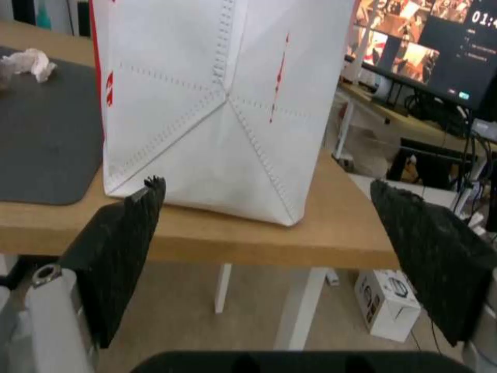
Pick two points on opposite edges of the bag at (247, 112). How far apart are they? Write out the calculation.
Actual size ≈ 21.0 cm
Edges: (102, 112), (329, 112)
Size in pixels = 329 − 102 = 227 px
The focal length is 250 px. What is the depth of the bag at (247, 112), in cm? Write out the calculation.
Distance = focal length × actual size ÷ size in pixels = 250 × 21.0 ÷ 227 = 23.1 cm
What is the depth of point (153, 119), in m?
0.224
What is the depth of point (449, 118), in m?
1.148
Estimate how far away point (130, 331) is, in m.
0.989
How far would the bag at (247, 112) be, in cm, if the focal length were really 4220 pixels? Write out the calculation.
Distance = focal length × actual size ÷ size in pixels = 4220 × 21.0 ÷ 227 = 390.4 cm
